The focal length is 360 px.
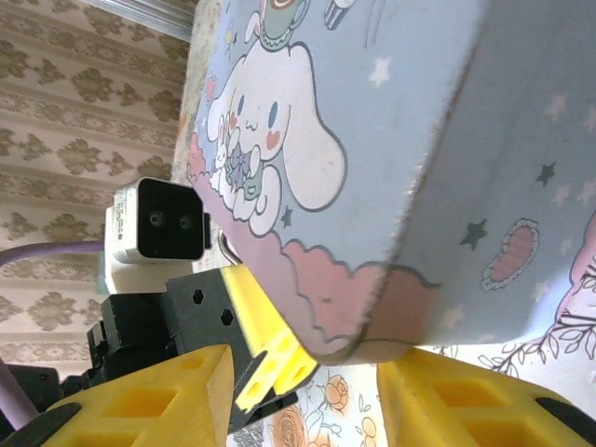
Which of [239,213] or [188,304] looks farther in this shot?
[188,304]

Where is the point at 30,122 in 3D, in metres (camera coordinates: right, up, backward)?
(-0.478, 0.178, -0.635)

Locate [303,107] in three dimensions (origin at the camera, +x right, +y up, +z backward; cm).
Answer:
(0.1, 2.9, -9.1)

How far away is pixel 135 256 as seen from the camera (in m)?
0.174

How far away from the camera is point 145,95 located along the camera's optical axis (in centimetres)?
73.7

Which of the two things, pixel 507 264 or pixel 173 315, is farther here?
pixel 173 315

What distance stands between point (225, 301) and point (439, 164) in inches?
3.77

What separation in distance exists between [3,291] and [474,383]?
2.483 feet

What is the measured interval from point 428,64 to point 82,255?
0.743m

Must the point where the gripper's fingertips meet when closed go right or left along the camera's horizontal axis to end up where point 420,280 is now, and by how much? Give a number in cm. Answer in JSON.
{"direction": "right", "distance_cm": 2.0}

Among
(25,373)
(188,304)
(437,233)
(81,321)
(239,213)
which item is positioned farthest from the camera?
(81,321)

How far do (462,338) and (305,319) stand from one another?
0.117ft

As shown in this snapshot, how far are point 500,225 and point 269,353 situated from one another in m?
0.086

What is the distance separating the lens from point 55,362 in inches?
24.87

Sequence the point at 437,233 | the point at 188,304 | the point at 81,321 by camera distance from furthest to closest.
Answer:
the point at 81,321 > the point at 188,304 > the point at 437,233

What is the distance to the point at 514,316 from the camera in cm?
8.8

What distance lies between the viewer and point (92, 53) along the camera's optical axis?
69.1 cm

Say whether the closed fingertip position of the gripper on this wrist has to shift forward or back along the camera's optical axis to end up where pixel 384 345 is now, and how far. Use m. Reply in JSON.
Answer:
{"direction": "back", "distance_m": 0.025}

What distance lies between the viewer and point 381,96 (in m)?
0.065

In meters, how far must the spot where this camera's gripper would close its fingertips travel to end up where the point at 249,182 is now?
0.057

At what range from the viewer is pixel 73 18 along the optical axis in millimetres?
676

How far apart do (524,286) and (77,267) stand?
2.421 ft

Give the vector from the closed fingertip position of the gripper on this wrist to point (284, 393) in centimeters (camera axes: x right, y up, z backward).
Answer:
(-0.8, -4.0, -6.7)

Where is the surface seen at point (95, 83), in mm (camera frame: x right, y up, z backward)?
(-394, 268, -690)

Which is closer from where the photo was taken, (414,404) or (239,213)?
(414,404)

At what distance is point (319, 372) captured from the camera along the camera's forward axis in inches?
7.73

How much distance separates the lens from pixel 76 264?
657 mm
